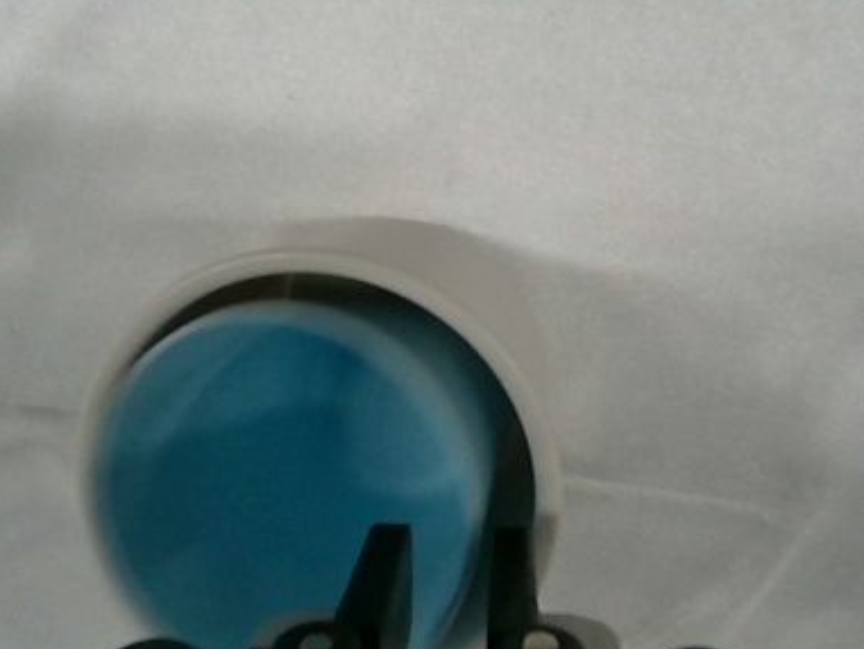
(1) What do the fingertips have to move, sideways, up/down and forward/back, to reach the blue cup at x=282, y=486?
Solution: Left by 34 mm; up by 18 mm; forward by 12 mm
